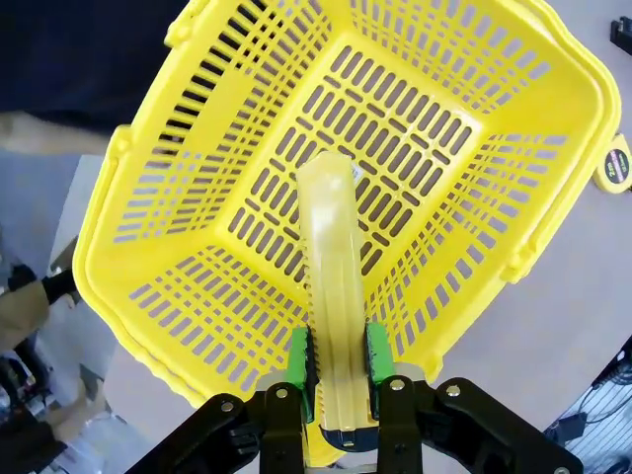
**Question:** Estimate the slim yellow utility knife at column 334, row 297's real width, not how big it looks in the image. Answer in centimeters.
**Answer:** 2.1 cm

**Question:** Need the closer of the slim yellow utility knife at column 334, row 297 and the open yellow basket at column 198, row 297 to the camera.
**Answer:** The slim yellow utility knife

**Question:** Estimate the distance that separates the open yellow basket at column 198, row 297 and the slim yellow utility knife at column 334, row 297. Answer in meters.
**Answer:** 0.222 m

